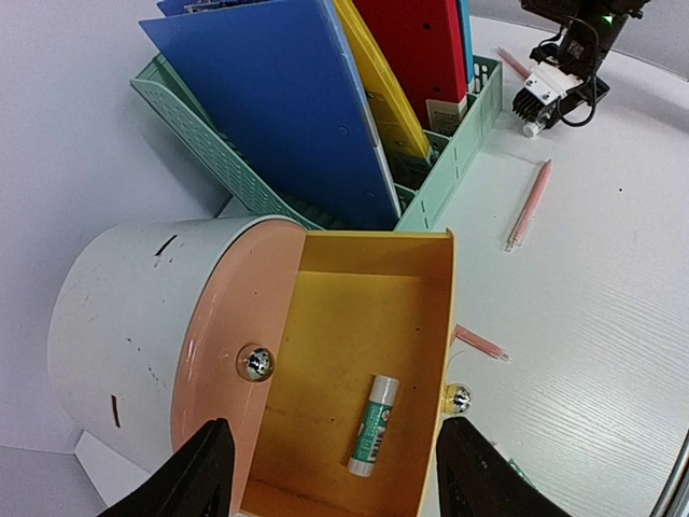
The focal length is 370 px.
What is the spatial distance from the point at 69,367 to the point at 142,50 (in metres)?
0.39

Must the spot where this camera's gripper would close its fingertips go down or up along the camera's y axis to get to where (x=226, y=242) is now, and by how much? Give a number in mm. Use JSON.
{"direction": "up", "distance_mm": 58}

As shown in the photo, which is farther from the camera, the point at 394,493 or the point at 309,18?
the point at 394,493

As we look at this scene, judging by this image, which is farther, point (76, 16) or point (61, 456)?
point (61, 456)

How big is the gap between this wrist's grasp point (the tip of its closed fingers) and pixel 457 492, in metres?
0.04

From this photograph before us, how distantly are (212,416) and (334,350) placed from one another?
0.14 metres

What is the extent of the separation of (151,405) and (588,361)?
395mm

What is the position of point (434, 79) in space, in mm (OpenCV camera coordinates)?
(112, -193, 368)

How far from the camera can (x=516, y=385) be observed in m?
0.33

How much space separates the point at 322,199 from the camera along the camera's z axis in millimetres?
441

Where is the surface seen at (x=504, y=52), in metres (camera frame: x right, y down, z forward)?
(0.297, -0.349, 0.528)

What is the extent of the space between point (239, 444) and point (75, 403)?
0.452 ft

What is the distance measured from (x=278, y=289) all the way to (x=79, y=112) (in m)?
0.35

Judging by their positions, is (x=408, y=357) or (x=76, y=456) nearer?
(x=408, y=357)

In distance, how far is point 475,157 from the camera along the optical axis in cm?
46.1

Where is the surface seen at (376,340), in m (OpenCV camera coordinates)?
(0.035, 0.074, 0.302)

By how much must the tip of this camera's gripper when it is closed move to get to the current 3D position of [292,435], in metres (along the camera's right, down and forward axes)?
(-0.036, 0.105, 0.195)

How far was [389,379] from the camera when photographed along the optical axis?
278 mm

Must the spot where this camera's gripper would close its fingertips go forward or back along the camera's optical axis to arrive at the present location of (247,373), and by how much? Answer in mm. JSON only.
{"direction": "forward", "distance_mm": 107}

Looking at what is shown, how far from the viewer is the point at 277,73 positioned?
24.4cm

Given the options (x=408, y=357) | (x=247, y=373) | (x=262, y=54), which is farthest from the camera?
(x=408, y=357)

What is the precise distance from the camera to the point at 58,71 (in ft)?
1.00

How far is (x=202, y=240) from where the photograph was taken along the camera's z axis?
0.721ft

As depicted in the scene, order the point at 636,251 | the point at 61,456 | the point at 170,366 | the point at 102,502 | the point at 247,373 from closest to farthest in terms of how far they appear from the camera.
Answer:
the point at 170,366 < the point at 247,373 < the point at 636,251 < the point at 102,502 < the point at 61,456

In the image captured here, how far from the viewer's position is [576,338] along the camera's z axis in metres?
0.33

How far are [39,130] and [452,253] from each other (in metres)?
0.46

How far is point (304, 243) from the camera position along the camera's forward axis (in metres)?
0.27
